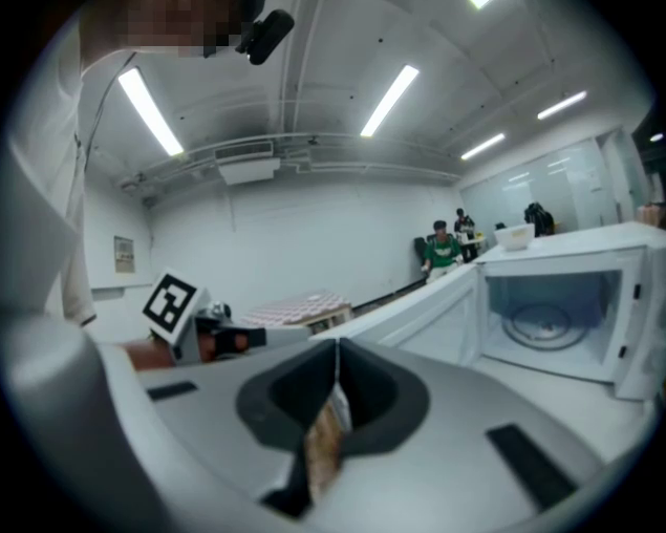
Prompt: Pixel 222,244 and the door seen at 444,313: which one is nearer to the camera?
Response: door seen at 444,313

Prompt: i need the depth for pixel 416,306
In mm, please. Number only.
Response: 193

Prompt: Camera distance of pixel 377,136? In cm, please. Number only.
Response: 220.6

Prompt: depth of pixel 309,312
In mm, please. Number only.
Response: 1193

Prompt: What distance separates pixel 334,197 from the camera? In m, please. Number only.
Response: 3.117

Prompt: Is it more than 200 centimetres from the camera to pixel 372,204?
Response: Yes

